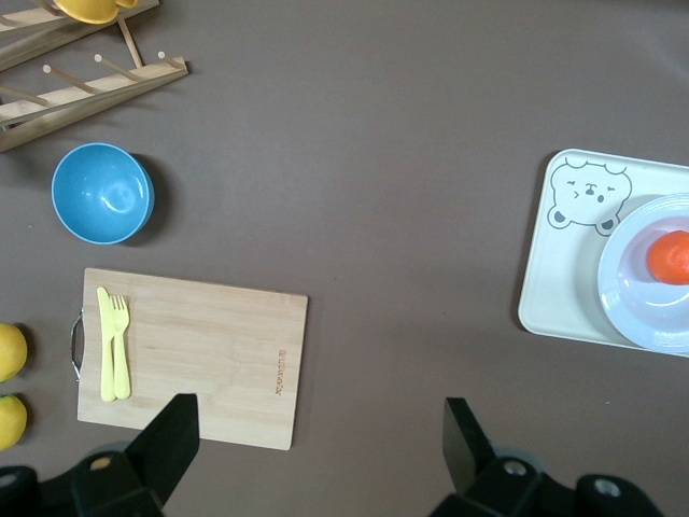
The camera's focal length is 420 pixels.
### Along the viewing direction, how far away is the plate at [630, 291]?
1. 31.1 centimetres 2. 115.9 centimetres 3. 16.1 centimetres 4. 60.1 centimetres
4.

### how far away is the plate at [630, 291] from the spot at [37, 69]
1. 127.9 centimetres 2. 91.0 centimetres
2.

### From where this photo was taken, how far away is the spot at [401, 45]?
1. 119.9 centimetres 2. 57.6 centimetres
2.

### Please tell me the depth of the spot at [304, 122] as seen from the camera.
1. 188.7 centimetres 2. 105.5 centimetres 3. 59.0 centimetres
3.

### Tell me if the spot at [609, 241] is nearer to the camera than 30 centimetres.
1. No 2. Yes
1.

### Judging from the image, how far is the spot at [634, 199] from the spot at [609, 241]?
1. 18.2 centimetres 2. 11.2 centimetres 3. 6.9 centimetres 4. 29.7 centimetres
3.

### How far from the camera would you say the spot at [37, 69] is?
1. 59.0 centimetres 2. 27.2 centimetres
1.

